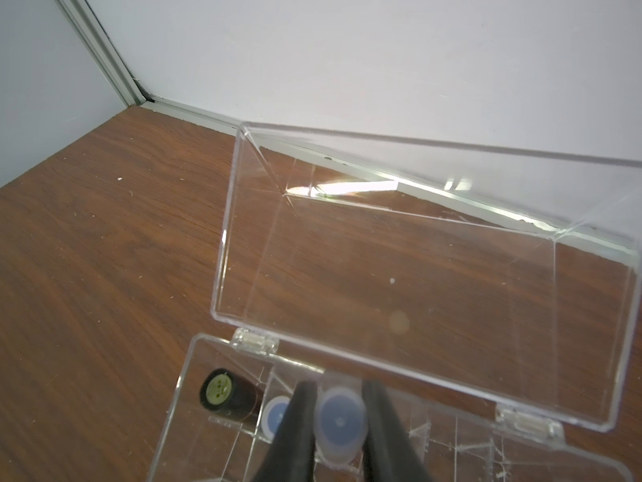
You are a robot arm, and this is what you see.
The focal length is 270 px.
- Find the depth of pixel (123, 278).
- 293 millimeters
- Quick check: how far is pixel (124, 234) from pixel (356, 43)?
- 332 millimeters
- Find the depth of pixel (242, 438).
- 197 millimeters
- Compare the depth of pixel (504, 188) and pixel (564, 310). Which is farther?
- Pixel (504, 188)
- If you measured from the camera, would pixel (356, 43) or pixel (124, 234) be closer?
- Pixel (356, 43)
- So is pixel (81, 332) further from the camera than 100 millimeters, would you say? Answer yes or no.
- Yes
